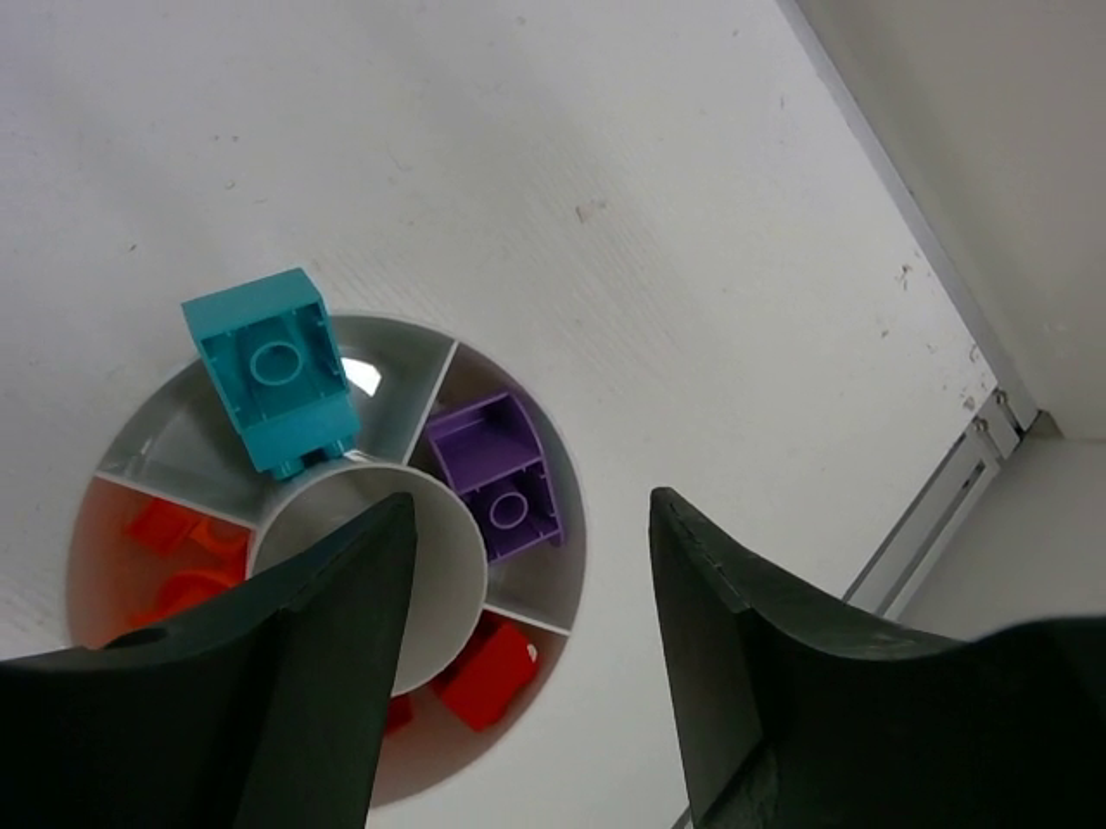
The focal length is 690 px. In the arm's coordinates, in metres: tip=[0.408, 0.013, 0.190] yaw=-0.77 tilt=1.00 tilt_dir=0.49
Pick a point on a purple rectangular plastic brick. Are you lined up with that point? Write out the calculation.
Purple rectangular plastic brick: at (486, 444)
Going straight down, the gripper lands at: (472, 497)
Gap right in the picture ≈ 0.014 m
Gap up in the picture ≈ 0.014 m
Picture right, in the arm's axes = (cos(yaw), sin(yaw)) = (cos(-0.77), sin(-0.77)) = (0.718, -0.696)
Picture up, in the arm's axes = (-sin(yaw), cos(yaw)) = (0.696, 0.718)
Move = gap right × picture right + gap up × picture up = 0.014 × (0.718, -0.696) + 0.014 × (0.696, 0.718) = (0.020, 0.000) m
New position = tip + move = (0.408, 0.013) + (0.020, 0.000) = (0.428, 0.013) m
Length of the move = √(0.020² + 0.000²) = 0.02000 m
Lined up (within 0.02 m)? 0.02000 ≥ 0.02, so no
